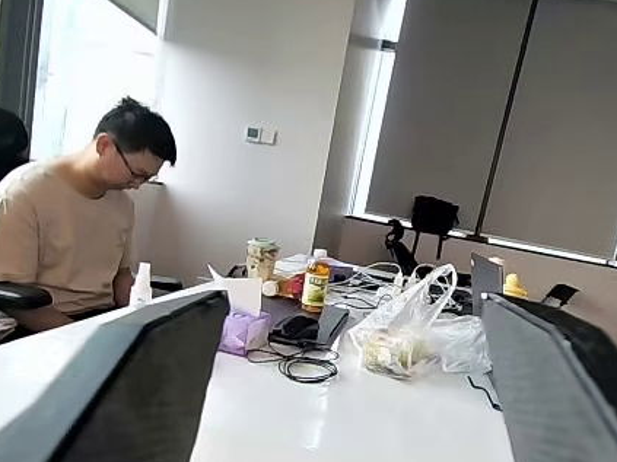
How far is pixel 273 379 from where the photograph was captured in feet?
2.191

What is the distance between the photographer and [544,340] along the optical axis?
66 millimetres

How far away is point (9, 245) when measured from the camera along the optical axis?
1216mm

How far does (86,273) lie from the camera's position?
4.526 ft

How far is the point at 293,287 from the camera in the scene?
1.201m

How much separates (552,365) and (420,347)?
0.748 m

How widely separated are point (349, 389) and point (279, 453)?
0.704 ft

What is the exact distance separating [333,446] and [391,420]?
0.119 metres

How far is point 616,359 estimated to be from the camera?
0.058m

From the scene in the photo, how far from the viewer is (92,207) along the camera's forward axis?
139.1 centimetres

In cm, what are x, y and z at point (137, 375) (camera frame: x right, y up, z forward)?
(-2.5, -2.2, 6.8)

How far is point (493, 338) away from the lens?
0.089m

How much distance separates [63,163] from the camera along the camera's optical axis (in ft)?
4.435

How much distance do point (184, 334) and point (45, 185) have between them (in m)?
1.388

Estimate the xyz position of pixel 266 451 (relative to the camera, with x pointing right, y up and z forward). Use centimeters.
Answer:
(-4.8, -24.4, 47.5)

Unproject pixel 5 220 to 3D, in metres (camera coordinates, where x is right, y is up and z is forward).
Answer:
(-0.744, 0.017, 1.218)
